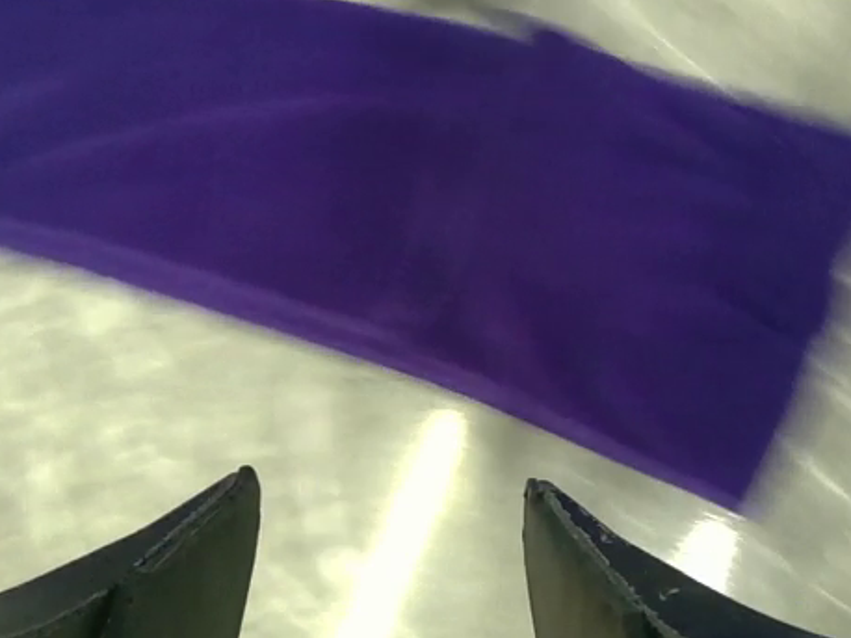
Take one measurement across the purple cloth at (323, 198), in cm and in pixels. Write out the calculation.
True span ≈ 14.8 cm
Edge pixels: (278, 328), (388, 12)
Span in pixels = √((388 − 278)² + (328 − 12)²) = 335 px
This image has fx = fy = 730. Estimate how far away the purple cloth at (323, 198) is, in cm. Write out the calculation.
Depth = focal length × true span ÷ span in pixels = 730 × 14.8 ÷ 335 = 32.3 cm
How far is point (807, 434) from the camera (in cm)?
29.1
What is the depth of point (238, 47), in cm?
33.3
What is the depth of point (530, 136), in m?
0.308
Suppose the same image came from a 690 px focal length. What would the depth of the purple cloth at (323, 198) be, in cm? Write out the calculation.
Depth = focal length × true span ÷ span in pixels = 690 × 14.8 ÷ 335 = 30.5 cm
